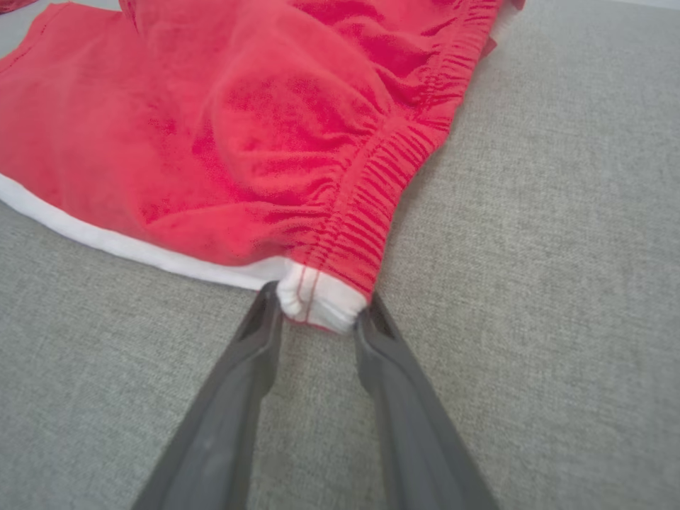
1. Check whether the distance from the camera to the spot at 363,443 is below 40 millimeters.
no
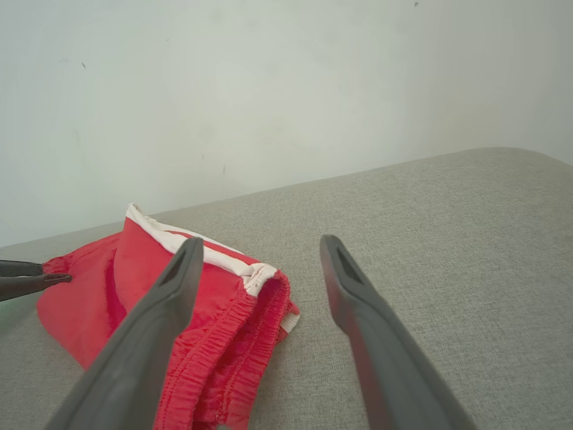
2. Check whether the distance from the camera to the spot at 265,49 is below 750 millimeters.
yes
